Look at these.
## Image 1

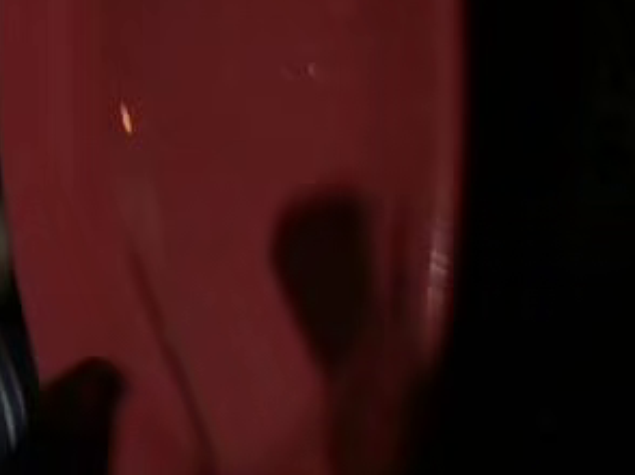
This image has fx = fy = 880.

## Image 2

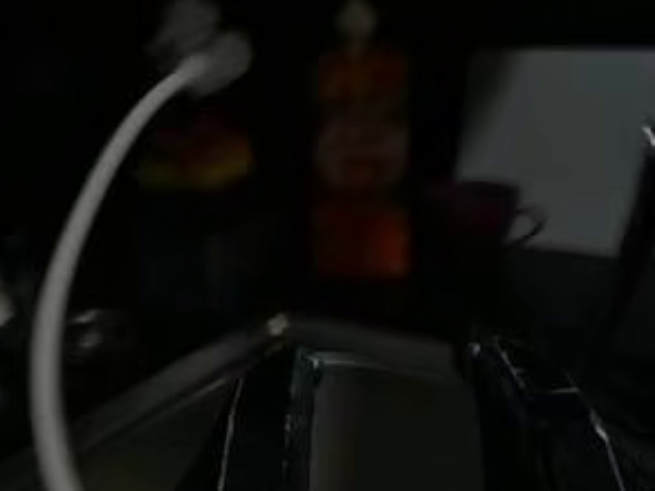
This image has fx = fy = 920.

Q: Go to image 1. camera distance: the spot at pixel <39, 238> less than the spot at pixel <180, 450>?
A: nope
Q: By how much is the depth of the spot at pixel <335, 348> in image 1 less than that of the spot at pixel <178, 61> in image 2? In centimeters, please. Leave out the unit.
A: 42
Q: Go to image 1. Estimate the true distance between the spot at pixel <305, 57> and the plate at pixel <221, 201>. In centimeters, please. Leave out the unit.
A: 4
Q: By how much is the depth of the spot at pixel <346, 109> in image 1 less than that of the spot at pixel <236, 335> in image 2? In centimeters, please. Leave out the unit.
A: 58
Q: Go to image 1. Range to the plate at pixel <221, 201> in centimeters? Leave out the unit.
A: 18
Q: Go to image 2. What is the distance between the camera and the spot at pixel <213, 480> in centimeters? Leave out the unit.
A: 8
